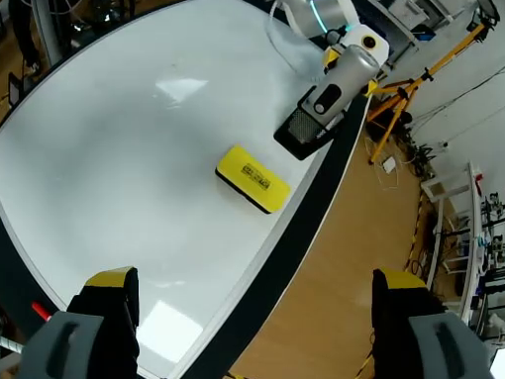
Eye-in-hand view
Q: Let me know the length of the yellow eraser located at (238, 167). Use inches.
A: 4.4 in
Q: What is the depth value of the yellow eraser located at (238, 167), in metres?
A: 0.299 m
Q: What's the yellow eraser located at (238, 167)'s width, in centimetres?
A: 5.1 cm
